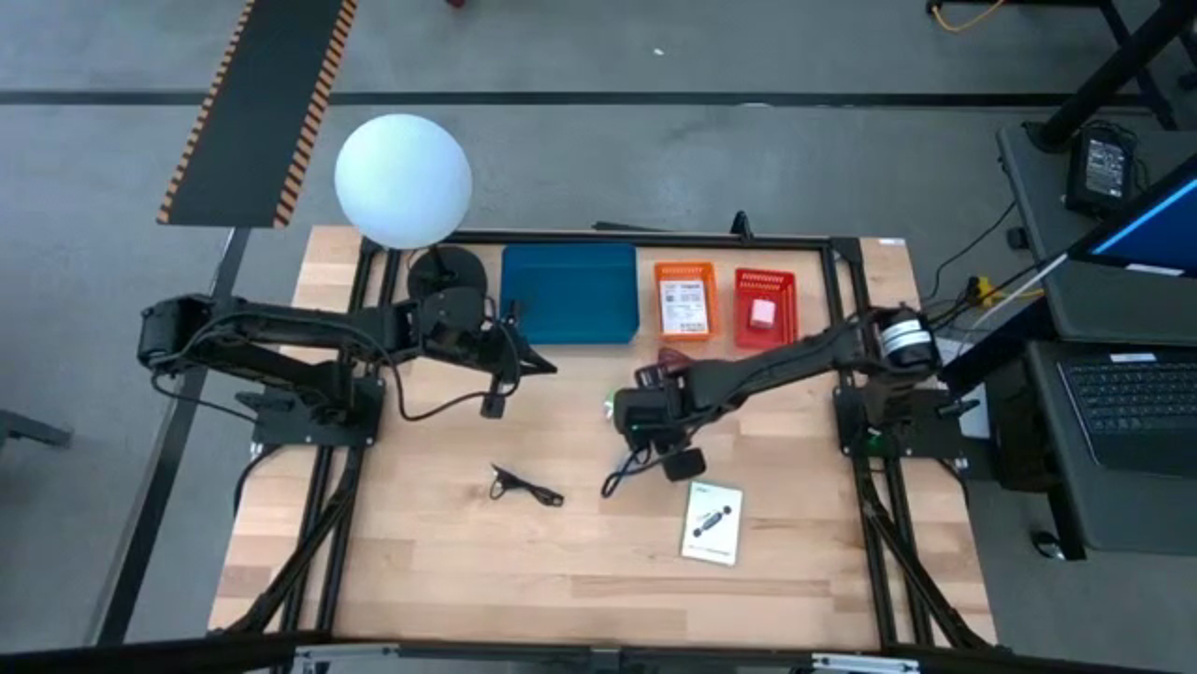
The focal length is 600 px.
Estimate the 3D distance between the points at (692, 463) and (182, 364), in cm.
69.7
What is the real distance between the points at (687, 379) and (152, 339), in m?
0.648
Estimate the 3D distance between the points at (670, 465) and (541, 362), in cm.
25.5
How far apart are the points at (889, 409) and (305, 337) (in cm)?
81.8
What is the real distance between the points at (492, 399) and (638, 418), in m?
0.206
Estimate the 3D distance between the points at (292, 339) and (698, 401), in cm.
51.8
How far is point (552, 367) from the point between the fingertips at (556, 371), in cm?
1.2
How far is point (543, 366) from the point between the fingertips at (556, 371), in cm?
2.3
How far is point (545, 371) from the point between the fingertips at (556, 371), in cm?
2.3
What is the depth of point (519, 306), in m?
0.873
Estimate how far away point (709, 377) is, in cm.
77.7
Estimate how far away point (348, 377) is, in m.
0.938
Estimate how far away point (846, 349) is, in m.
0.680
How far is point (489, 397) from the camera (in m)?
0.843
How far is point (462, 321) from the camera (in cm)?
76.1
